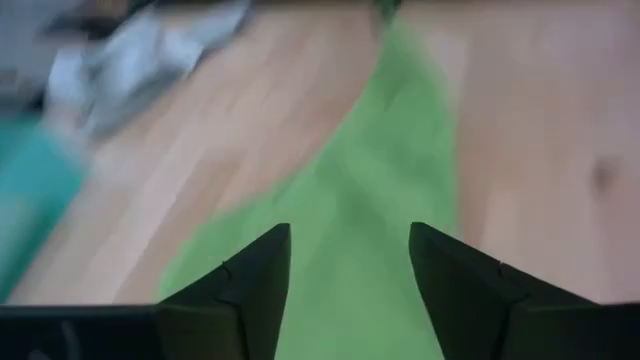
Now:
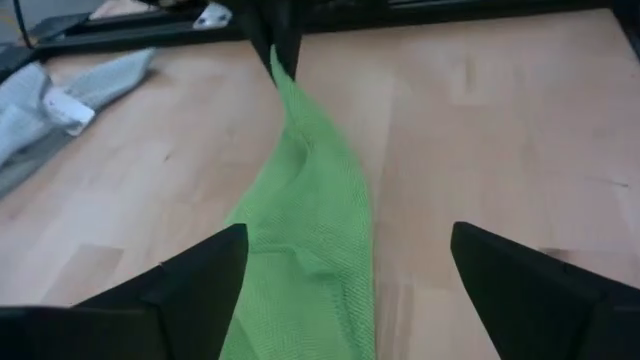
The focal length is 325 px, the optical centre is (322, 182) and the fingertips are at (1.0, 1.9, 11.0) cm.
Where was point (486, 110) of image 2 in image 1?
[551, 63]
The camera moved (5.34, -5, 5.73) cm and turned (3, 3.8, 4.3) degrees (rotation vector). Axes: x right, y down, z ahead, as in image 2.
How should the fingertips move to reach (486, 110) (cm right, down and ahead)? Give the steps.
Same point in image 1: (551, 63)
Lens distortion: small
Corrected for the turn = (551, 63) rotated by (-3, -3.8, -4.3) degrees = (508, 71)
Shift in y = 71 - 110 = -39 px
Pixels from centre = 71 - 182 = -111 px
Depth = (focal length * move down - pixels from centre * move ahead) / shift = (325 * (-5) - (-111) * 5.73) / (-39) = (-1625 - (-636.03)) / (-39) = -988.97 / (-39) = 25.4 cm
Right of the camera = (x - centre x) * depth / focal length = (486 - 322) * 25.4 / 325 = 12.8 cm
Down from the camera = (y - centre y) * depth / focal length = (110 - 182) * 25.4 / 325 = -5.6 cm
From the fingertips = (right, down, depth) - fingertips = (12.8, -5.6, 25.4) - (1.0, 1.9, 11.0) = (11.8, -7.5, 14.4) cm
Is that point where the fingertips would close? no
